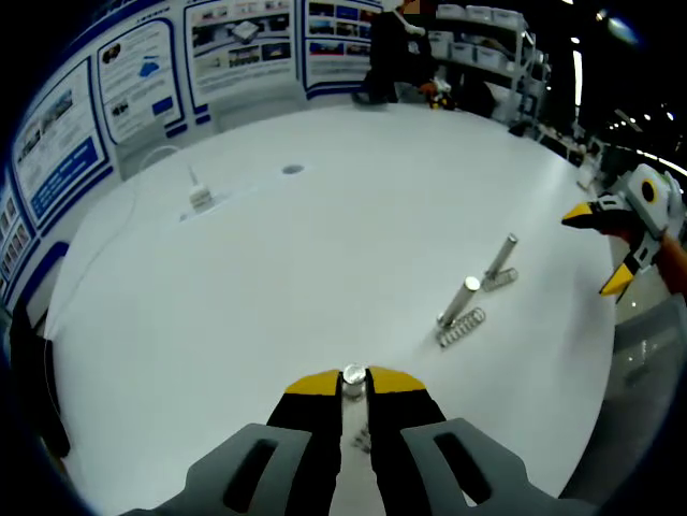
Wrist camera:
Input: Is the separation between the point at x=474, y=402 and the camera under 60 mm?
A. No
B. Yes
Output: A
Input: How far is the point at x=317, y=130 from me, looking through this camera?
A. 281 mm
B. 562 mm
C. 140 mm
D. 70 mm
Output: B
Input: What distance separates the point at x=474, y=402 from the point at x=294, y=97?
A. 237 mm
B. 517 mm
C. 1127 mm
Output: C
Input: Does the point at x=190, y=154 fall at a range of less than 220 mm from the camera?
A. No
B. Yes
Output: A
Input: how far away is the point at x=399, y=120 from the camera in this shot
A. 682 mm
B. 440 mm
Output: A
